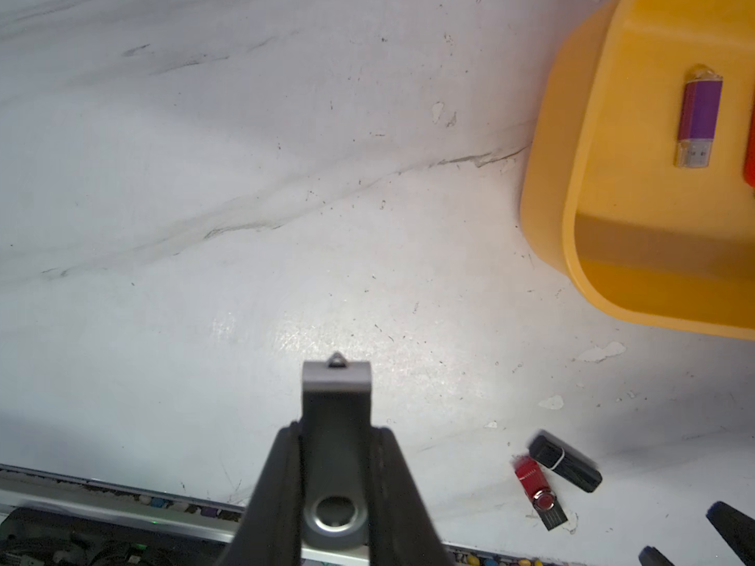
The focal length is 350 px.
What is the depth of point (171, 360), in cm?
24.1
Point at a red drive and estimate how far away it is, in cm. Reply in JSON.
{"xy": [544, 502], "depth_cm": 25.5}
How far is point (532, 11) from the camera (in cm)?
20.3
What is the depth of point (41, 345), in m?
0.238
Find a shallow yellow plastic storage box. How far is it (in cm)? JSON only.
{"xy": [662, 238], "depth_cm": 22.8}
